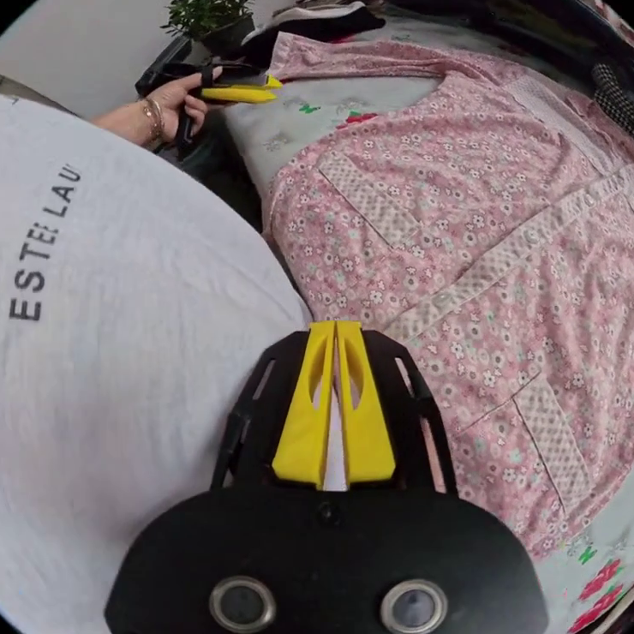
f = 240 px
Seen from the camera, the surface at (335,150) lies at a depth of 24 cm.
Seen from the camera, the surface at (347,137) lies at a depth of 23 cm.
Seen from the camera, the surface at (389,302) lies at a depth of 19 cm.
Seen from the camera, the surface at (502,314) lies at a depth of 15 cm.
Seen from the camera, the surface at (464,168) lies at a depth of 19 cm.
